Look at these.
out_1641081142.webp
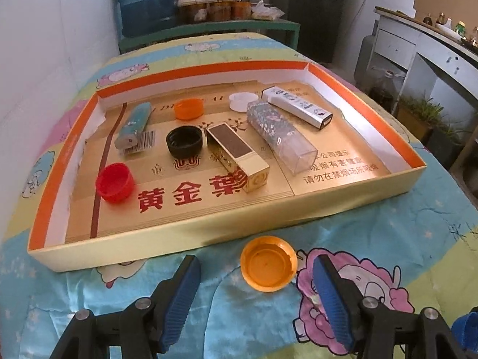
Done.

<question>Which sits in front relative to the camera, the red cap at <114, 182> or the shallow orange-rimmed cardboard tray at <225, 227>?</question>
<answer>The shallow orange-rimmed cardboard tray.</answer>
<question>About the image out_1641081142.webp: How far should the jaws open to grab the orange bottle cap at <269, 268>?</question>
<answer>31 millimeters.</answer>
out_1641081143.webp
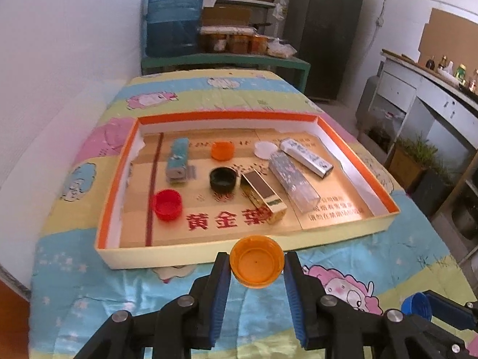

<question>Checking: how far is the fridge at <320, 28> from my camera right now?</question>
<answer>1509 millimeters.</answer>
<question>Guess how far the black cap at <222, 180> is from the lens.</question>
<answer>236 millimeters.</answer>
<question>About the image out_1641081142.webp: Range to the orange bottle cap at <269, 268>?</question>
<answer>120 millimeters.</answer>
